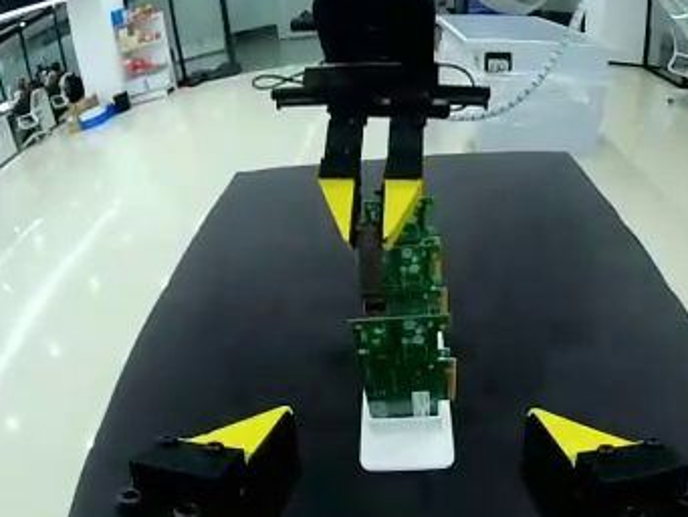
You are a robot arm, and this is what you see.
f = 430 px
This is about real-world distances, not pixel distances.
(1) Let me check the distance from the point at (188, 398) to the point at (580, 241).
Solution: 54.2 centimeters
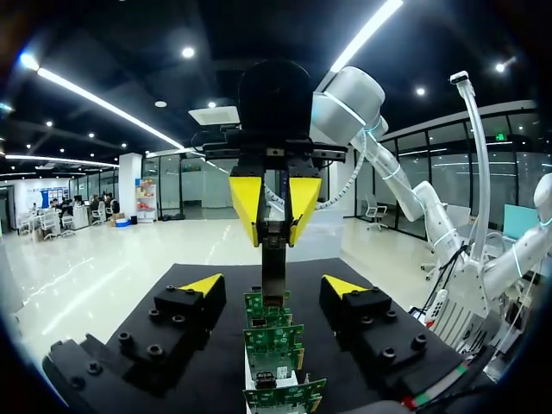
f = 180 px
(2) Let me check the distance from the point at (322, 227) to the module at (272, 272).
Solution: 244.3 centimeters
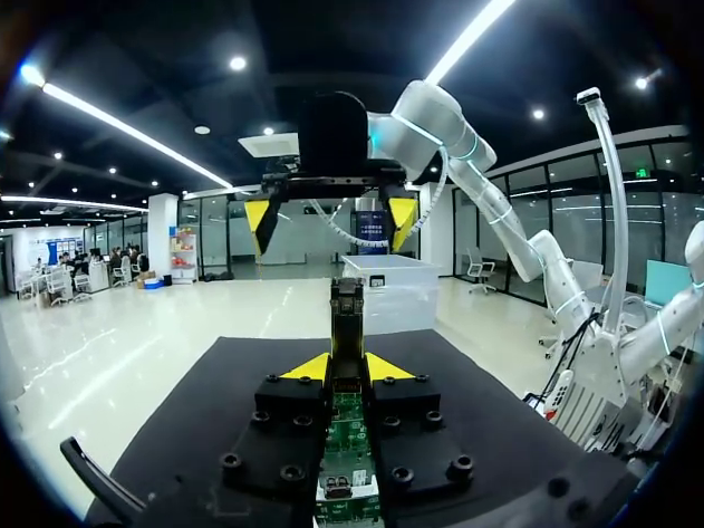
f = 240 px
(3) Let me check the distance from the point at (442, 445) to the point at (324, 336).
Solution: 253.1 centimeters
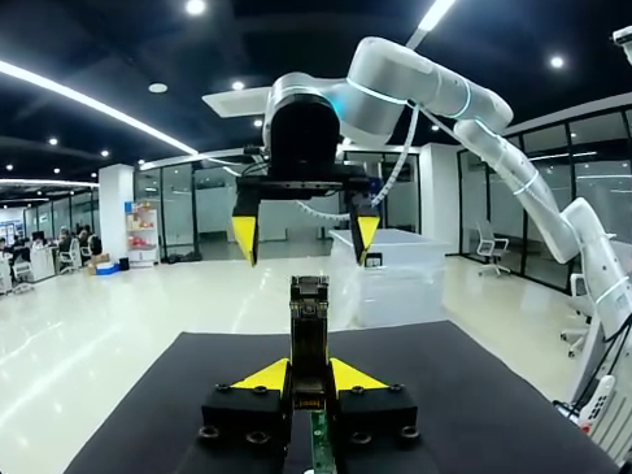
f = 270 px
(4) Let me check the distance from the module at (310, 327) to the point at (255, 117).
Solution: 465.4 centimeters
